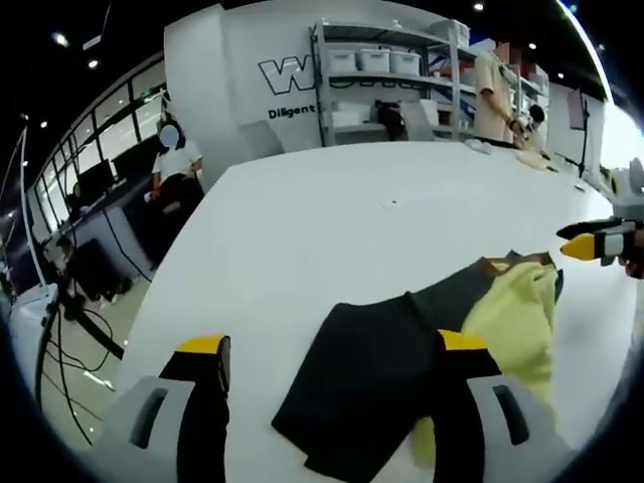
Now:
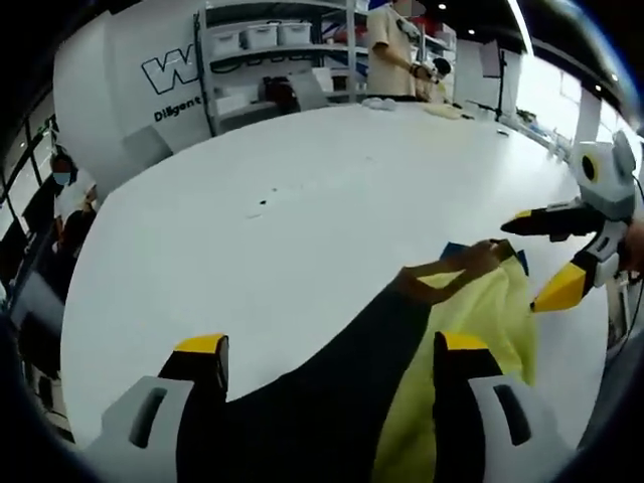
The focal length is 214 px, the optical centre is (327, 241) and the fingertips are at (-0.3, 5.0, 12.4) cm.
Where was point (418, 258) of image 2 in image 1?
[490, 254]
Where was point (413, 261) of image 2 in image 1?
[487, 255]
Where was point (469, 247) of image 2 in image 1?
[523, 256]
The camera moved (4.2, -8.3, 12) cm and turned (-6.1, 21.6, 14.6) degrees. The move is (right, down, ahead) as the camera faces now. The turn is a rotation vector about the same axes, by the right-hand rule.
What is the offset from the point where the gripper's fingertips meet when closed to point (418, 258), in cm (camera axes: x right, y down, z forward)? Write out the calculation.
In image 1: (490, 254)
Lens distortion: too large to triangulate
Depth ≈ 21.2 cm
Right of the camera ≈ 9.6 cm
Down from the camera ≈ 1.8 cm
Offset = (right, down, depth) - fingertips = (9.6, 1.8, 21.2) - (-0.3, 5.0, 12.4) = (9.9, -3.2, 8.8) cm
Between the fingers? no
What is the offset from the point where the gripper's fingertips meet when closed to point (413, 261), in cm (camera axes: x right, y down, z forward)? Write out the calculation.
In image 1: (487, 255)
Lens distortion: too large to triangulate
Depth ≈ 20.9 cm
Right of the camera ≈ 8.9 cm
Down from the camera ≈ 2.1 cm
Offset = (right, down, depth) - fingertips = (8.9, 2.1, 20.9) - (-0.3, 5.0, 12.4) = (9.2, -2.9, 8.5) cm
Between the fingers? no
